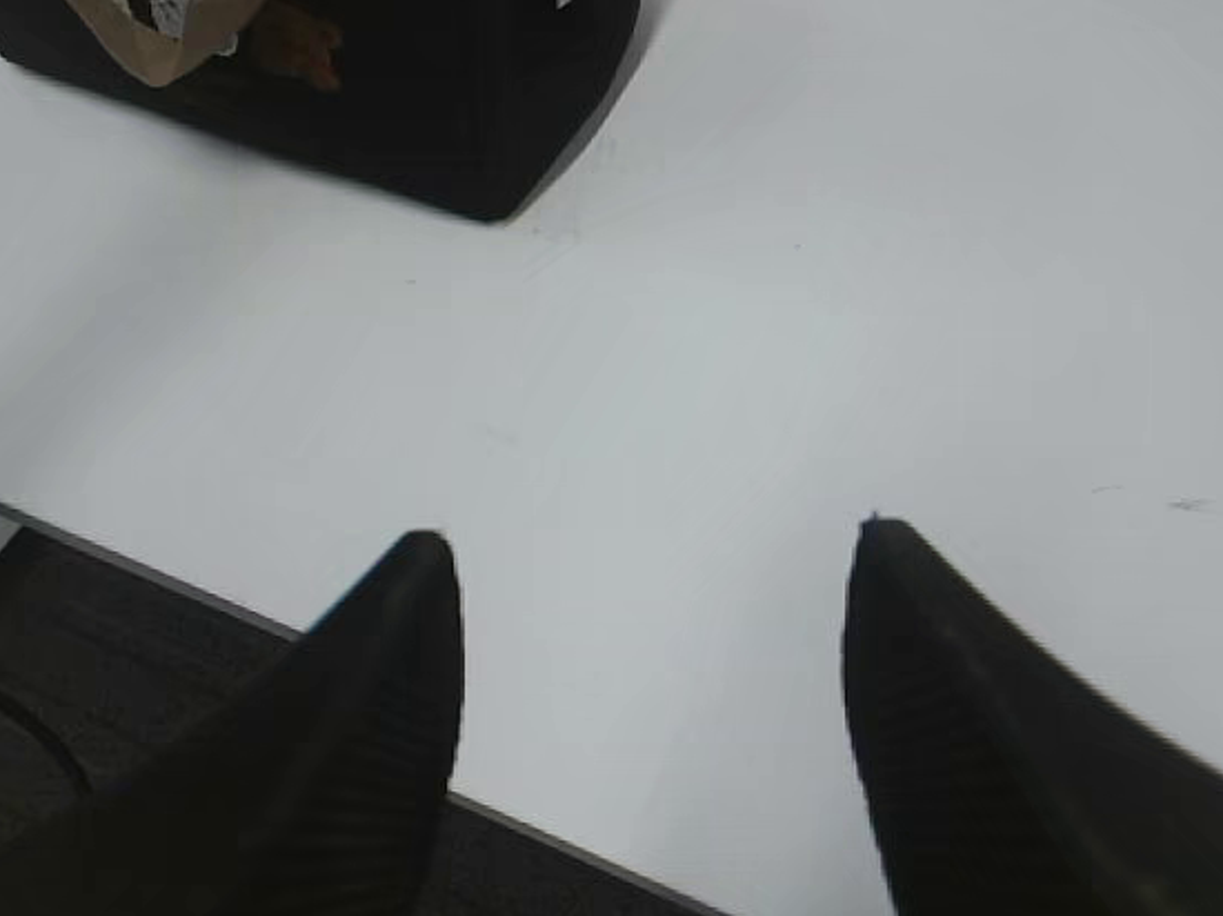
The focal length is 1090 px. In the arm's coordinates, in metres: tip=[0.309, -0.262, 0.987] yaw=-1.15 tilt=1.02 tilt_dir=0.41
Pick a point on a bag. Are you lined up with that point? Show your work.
Bag: at (414, 43)
Where the gripper would land if lowered straight down: (638, 914)
Offset right in the picture ≈ -0.080 m
Offset up in the picture ≈ 0.269 m
Picture right, in the arm's axes = (cos(yaw), sin(yaw)) = (cos(-1.15), sin(-1.15)) = (0.408, -0.913)
Picture up, in the arm's axes = (-sin(yaw), cos(yaw)) = (0.913, 0.408)
Move = offset right · picture right + offset up · picture up = -0.080 · (0.408, -0.913) + 0.269 · (0.913, 0.408) = (0.213, 0.183) m
Goal = tip + move = (0.309, -0.262) + (0.213, 0.183) = (0.522, -0.079) m
Distance to move = √(0.213² + 0.183²) = 0.281 m
Lined up (within 0.02 m)? 0.281 ≥ 0.02, so no
